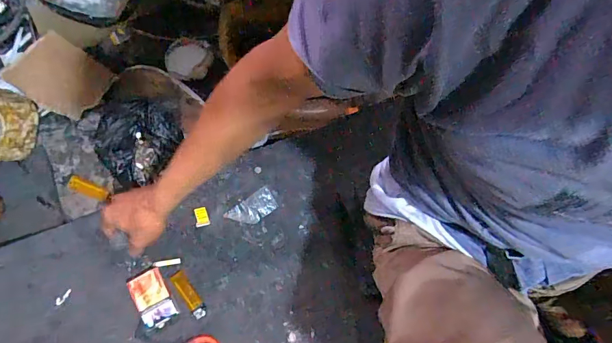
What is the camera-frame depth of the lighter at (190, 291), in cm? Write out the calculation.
Opposite edges: (175, 273), (203, 317)
True span across the view: about 8.9 cm
Span in the image = sqrt((203 - 175)^2 + (317 - 273)^2) = 52 px
Focal length: about 390 px
Distance = focal length * true span / span in the image = 390 * 8.9 / 52 = 66.8 cm
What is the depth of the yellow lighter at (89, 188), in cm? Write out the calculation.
Opposite edges: (68, 180), (109, 198)
True span across the view: about 7.7 cm
Span in the image = sqrt((109 - 68)^2 + (198 - 180)^2) = 45 px
Distance = focal length * true span / span in the image = 390 * 7.7 / 45 = 66.7 cm
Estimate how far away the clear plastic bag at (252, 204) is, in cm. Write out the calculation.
Opposite edges: (224, 217), (268, 186)
True span across the view: about 9.7 cm
Span in the image = sqrt((268 - 224)^2 + (217 - 186)^2) = 54 px
Distance = focal length * true span / span in the image = 390 * 9.7 / 54 = 70.1 cm
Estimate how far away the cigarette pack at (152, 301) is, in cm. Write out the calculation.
Opposite edges: (140, 274), (164, 326)
True span across the view: about 9.5 cm
Span in the image = sqrt((164 - 140)^2 + (326 - 274)^2) = 57 px
Distance = focal length * true span / span in the image = 390 * 9.5 / 57 = 65.0 cm
